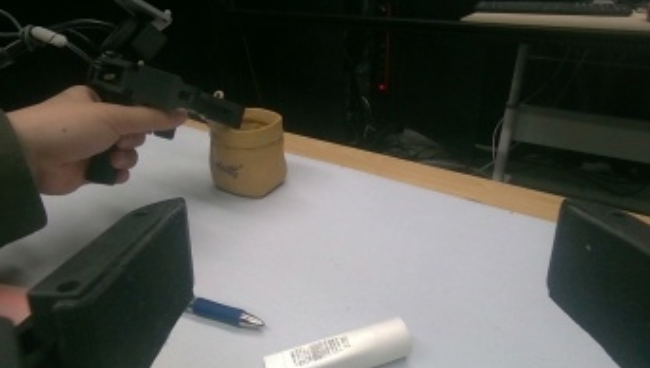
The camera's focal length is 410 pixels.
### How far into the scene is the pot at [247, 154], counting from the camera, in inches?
It's roughly 16.6 inches from the lens.

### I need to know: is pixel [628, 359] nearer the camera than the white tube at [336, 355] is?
yes

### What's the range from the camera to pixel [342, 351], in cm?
24.0 centimeters, roughly.

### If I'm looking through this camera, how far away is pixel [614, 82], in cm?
Close to 169.6 centimeters.

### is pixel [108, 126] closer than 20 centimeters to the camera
no

